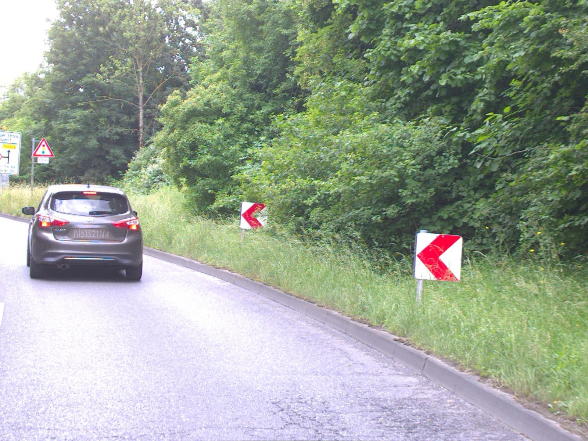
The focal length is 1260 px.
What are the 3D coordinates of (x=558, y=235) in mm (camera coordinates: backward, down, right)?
(-14511, 166, 3044)

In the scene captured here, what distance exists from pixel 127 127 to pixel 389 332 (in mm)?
56141

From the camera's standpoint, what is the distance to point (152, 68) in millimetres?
65916

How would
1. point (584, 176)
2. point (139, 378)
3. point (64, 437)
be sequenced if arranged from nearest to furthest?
point (64, 437) < point (139, 378) < point (584, 176)

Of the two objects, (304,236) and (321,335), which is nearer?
(321,335)

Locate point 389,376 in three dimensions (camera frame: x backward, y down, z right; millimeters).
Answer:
(-10672, 1311, 812)

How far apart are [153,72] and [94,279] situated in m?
46.5

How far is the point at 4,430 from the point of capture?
8.04m

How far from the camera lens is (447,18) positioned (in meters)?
18.5

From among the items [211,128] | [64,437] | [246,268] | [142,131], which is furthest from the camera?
[142,131]

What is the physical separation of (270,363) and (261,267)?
8.73m

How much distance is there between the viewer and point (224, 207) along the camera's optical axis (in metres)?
30.7

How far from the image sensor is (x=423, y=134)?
17412mm

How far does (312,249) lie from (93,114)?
49.4 m

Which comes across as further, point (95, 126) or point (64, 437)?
point (95, 126)

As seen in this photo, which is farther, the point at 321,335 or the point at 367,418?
the point at 321,335

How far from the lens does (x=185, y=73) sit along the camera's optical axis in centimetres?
7202

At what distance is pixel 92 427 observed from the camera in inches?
321

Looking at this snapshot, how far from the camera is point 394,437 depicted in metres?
8.12

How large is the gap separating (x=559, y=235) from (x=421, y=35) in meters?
5.08

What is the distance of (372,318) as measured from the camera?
530 inches

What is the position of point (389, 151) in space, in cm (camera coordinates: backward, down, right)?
(-1730, -94, 131)

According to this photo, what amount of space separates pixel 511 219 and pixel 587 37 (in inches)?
172
